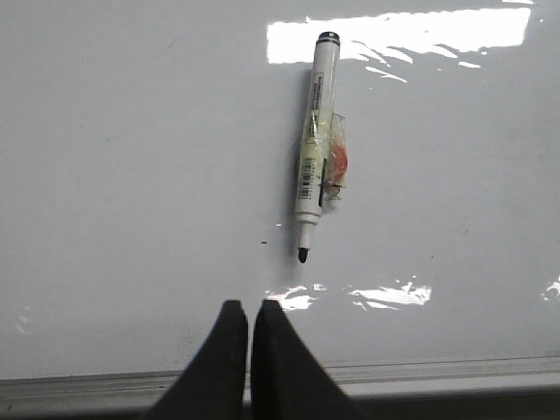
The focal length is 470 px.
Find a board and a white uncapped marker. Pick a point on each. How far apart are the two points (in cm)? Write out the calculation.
Board: at (88, 180), depth ≈ 27.7 cm
White uncapped marker: at (316, 142), depth ≈ 26.3 cm
Difference across the image ≈ 13.2 cm
Depth difference = 27.7 - 26.3 = 1.4 cm
Straight-line distance = √(difference across the image² + depth difference²) = √(13.2² + 1.4²) = 13.3 cm
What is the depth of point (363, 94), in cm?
29.8
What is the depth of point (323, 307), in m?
0.268
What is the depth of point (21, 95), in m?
0.286
